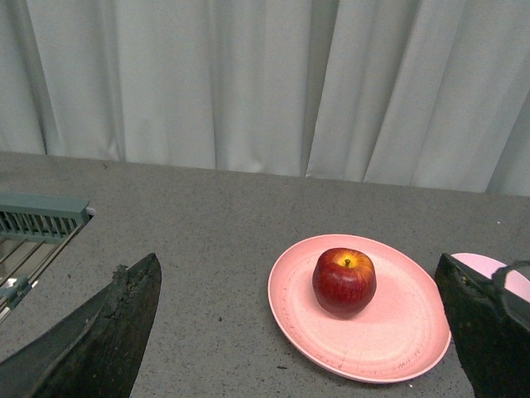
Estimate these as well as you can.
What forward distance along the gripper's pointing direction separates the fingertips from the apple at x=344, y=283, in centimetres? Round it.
20
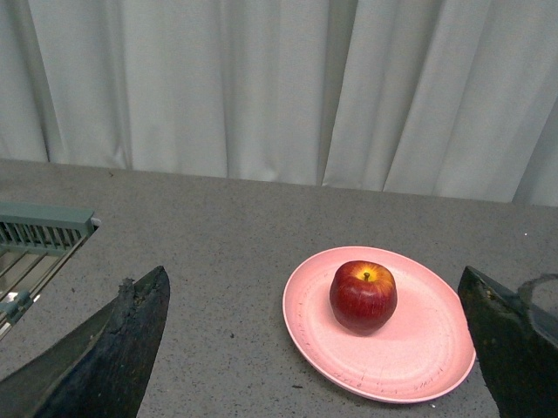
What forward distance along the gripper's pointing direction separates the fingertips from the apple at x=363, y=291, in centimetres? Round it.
21
